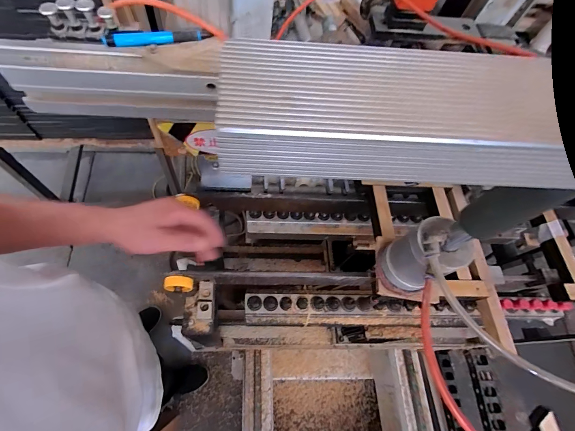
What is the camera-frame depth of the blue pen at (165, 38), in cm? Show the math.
Opposite edges: (105, 38), (212, 36)
True size across the line of sight ≈ 12.6 cm
Size in the image = √((212 − 105)² + (38 − 36)²) = 107 px
Focal length ≈ 290 px
Distance from the camera = focal length × true size ÷ size in the image = 290 × 12.6 ÷ 107 = 34.1 cm
